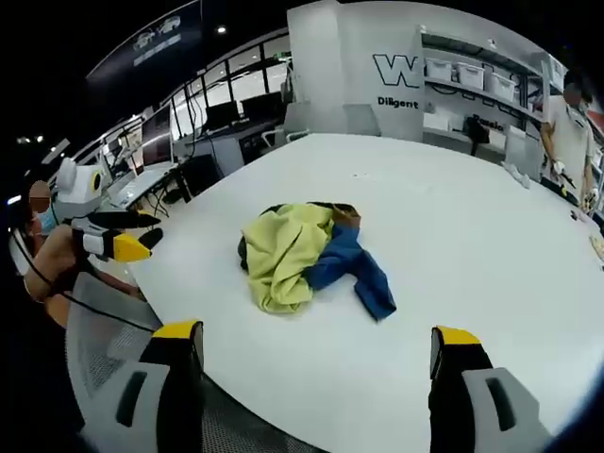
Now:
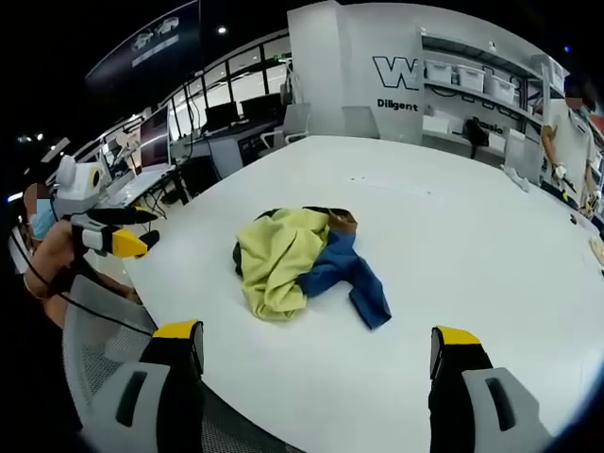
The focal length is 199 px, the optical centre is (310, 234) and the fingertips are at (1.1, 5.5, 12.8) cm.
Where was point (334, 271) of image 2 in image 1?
[339, 263]
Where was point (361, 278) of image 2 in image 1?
[366, 270]
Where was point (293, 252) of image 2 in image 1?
[298, 246]
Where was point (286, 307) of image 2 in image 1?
[292, 299]
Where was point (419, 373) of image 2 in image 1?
[424, 365]
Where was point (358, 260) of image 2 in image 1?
[362, 253]
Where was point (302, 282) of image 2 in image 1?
[308, 275]
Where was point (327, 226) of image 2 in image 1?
[331, 220]
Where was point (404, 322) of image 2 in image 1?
[409, 315]
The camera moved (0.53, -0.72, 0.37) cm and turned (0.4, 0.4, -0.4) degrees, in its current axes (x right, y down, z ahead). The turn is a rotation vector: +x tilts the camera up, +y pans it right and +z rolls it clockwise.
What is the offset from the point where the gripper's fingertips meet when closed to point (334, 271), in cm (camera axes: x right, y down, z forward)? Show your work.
Same point in image 1: (339, 263)
Lens distortion: small
With the camera's turn undone = (339, 263) rotated by (-0.4, -0.4, 0.4) degrees = (337, 265)
Parallax in y = 265 - 271 = -6 px, too small to triangulate
Depth by eye ≈ 26.8 cm
Right of the camera = (x - centre x) · depth / focal length = (334 - 310) · 26.8 / 199 = 3.2 cm
Down from the camera = (y - centre y) · depth / focal length = (271 - 234) · 26.8 / 199 = 5.0 cm
From the fingertips = (right, down, depth) - fingertips = (3.2, 5.0, 26.8) - (1.1, 5.5, 12.8) = (2.1, -0.5, 14.0) cm
Would the fingertips close on that exact spot? no
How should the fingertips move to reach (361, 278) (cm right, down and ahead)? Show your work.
Same point in image 1: (366, 270)
Lens distortion: small
With the camera's turn undone = (366, 270) rotated by (-0.4, -0.4, 0.4) degrees = (364, 272)
Parallax in y = 272 - 278 = -6 px, too small to triangulate
Depth by eye ≈ 26.7 cm
Right of the camera ≈ 7.1 cm
Down from the camera ≈ 6.1 cm
From the fingertips = (right, down, depth) - fingertips = (7.1, 6.1, 26.7) - (1.1, 5.5, 12.8) = (6.0, 0.6, 13.9) cm
Would the fingertips close on that exact spot? no
